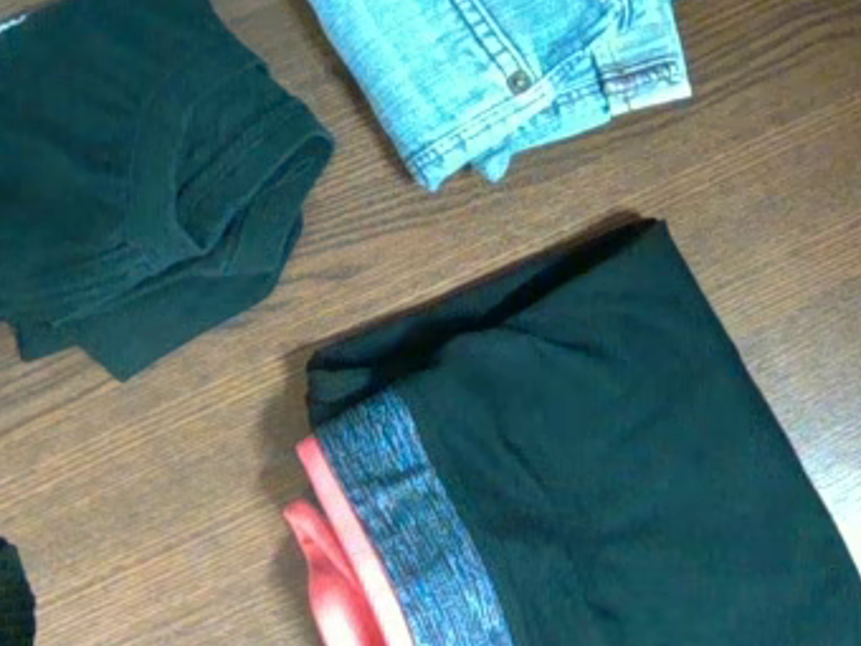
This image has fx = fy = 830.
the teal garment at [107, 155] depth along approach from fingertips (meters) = 0.255
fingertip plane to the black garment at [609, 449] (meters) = 0.207
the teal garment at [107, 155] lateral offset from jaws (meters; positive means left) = 0.129
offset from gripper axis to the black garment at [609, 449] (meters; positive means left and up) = [-0.077, -0.131]
